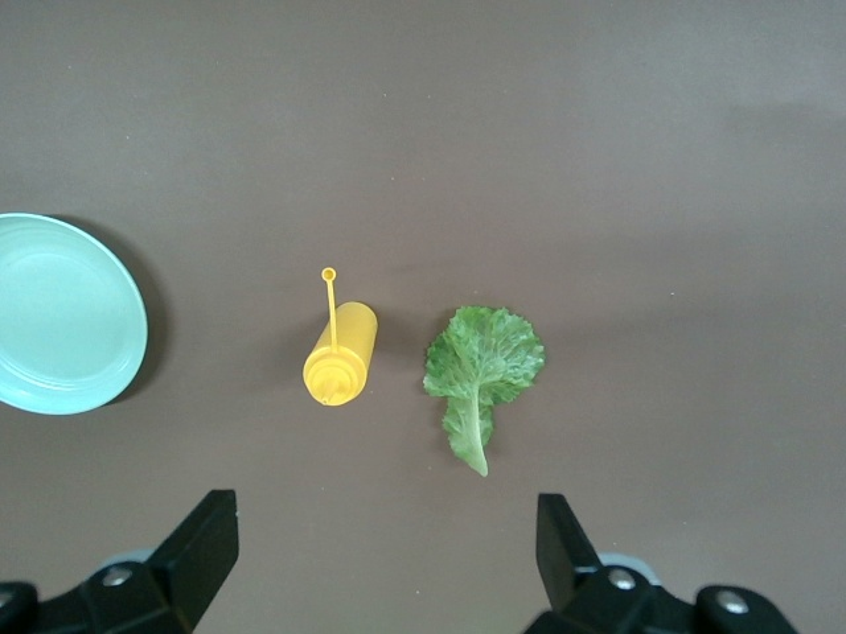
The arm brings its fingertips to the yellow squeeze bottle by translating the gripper 0.050 metres left, 0.008 metres up and 0.212 metres forward.
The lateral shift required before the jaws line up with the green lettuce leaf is 0.069 metres right.
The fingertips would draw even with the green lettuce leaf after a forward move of 0.347 metres.
